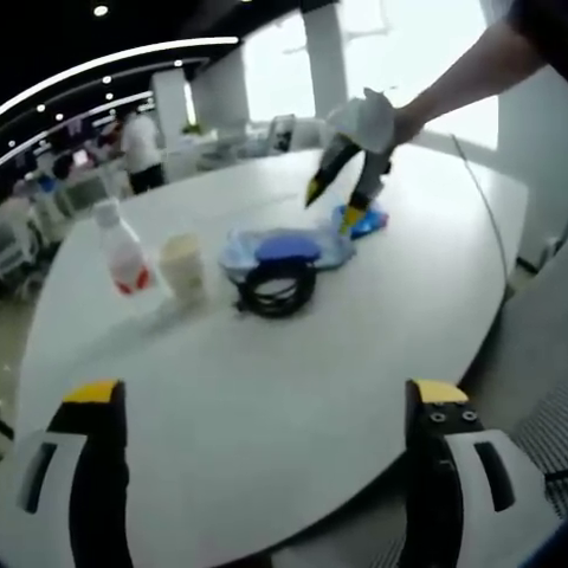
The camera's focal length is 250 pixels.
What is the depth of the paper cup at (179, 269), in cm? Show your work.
Real size ≈ 5.6 cm
Endpoints: (161, 273), (202, 265)
Size in pixels = sqrt((202 - 161)^2 + (273 - 265)^2) = 42 px
Depth = focal length * real size / size in pixels = 250 * 5.6 / 42 = 33.3 cm
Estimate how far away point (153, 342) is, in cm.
30.1
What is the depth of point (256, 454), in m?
0.182
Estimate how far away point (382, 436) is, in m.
0.176
